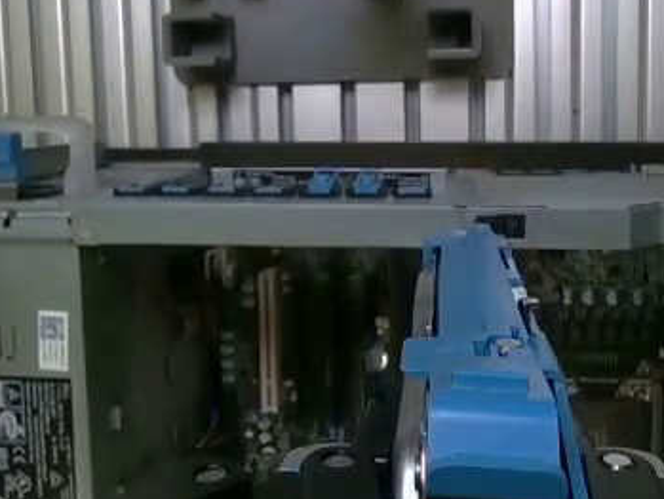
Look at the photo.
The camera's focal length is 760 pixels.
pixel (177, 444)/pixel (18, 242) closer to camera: pixel (18, 242)
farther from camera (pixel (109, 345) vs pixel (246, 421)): pixel (246, 421)
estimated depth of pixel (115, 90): 0.476 metres
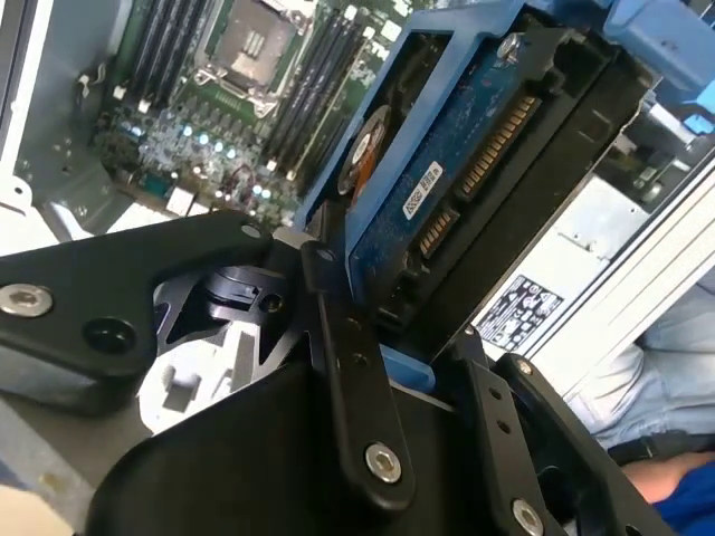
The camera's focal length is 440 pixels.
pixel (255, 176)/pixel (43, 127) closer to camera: pixel (43, 127)
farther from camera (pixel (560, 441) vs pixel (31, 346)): pixel (560, 441)
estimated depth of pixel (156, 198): 0.419 metres
